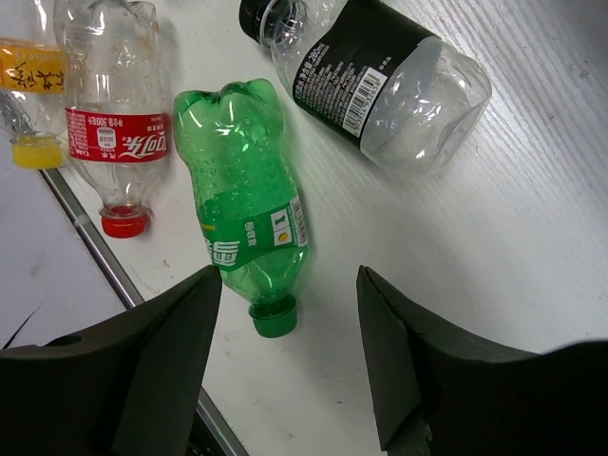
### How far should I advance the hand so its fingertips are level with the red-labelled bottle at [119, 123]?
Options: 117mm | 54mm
117mm

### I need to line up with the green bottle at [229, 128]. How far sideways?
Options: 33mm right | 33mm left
33mm left

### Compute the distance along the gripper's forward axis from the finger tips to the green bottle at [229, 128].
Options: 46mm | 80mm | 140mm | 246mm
80mm

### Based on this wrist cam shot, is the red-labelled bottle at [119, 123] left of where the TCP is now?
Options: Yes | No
Yes

